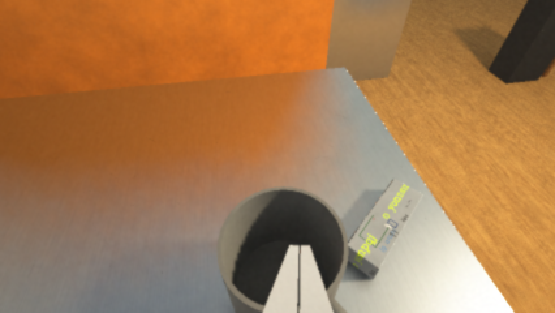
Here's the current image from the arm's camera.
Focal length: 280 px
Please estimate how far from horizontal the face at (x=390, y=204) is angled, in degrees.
0

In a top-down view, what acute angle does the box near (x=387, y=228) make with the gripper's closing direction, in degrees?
52

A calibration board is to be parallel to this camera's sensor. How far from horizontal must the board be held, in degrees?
42

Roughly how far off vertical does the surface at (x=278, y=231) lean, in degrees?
0

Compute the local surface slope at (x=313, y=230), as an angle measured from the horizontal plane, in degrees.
90

